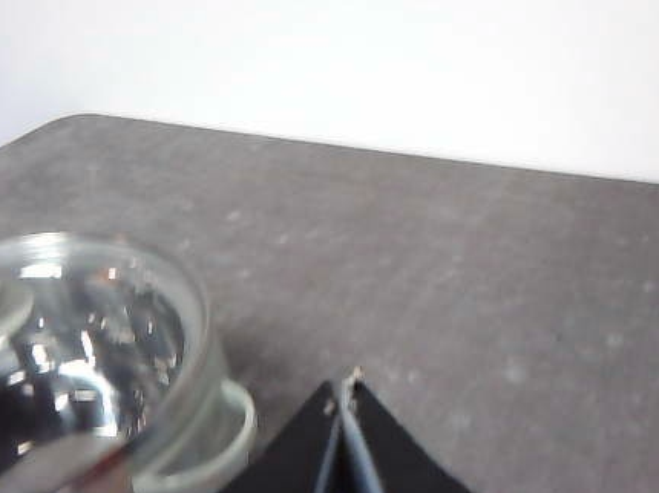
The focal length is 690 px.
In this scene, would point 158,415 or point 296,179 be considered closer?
point 158,415

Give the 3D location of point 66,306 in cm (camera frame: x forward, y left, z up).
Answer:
(45.9, 17.3, -4.0)

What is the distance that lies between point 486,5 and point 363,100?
0.19 m

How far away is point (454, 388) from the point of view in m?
0.51

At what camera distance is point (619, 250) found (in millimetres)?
632

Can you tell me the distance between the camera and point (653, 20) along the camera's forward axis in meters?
0.66

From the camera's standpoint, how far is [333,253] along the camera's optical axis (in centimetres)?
67.5

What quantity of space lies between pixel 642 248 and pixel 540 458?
273 millimetres

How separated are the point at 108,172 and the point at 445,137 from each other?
0.42m

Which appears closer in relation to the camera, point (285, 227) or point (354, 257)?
point (354, 257)

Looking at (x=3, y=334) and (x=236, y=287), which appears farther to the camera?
(x=236, y=287)

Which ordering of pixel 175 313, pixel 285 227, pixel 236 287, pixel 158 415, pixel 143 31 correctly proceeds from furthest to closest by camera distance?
pixel 143 31 > pixel 285 227 > pixel 236 287 > pixel 175 313 > pixel 158 415

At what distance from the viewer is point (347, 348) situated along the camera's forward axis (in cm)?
55.5

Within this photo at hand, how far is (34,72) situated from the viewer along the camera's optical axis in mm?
1074

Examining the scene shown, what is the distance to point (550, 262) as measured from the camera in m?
0.63

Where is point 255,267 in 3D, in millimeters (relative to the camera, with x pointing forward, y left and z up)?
(667, 72, -20)

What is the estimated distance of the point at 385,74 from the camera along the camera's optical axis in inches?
32.22

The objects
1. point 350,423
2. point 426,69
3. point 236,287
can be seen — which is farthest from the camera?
point 426,69

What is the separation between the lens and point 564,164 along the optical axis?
77.5 centimetres

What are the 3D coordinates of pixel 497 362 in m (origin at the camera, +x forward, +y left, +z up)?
(0.527, -0.129, -0.089)

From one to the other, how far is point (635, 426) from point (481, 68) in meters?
0.44

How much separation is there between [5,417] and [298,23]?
1.837 ft

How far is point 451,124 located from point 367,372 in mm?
388
